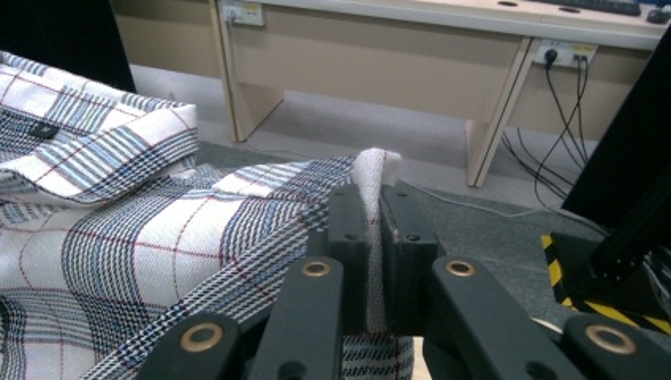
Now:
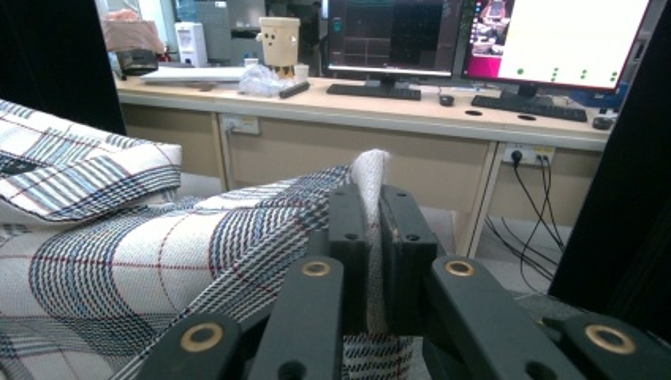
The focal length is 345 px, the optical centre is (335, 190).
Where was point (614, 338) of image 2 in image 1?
on the gripper
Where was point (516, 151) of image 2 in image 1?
[551, 49]
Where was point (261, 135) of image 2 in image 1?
[266, 27]
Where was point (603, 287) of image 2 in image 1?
[623, 200]
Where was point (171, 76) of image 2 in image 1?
out of view
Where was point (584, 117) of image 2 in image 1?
[638, 11]
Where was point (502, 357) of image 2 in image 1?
on the gripper
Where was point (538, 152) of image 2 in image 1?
[577, 52]
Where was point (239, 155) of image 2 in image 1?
[242, 53]
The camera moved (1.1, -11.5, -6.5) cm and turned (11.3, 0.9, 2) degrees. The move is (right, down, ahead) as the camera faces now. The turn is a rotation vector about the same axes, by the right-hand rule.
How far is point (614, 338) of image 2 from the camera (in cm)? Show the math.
Match in image 1: it moves with the camera, so can't triangulate
Depth by eye ≈ 5.4 cm
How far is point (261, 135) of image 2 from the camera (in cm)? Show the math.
Match in image 1: (266, 27)
Lens distortion: small
Without the rotation = (266, 27) rotated by (-11.3, -0.9, -2) degrees = (261, 106)
Shift in y = 106 - 135 = -29 px
Pixels from centre = 106 - 190 = -84 px
Depth = (focal length × move down - pixels from centre × move ahead) / shift = (345 × (-11.5) - (-84) × (-6.5)) / (-29) = (-3967.5 - 546) / (-29) = -4513.5 / (-29) = 155.6 cm
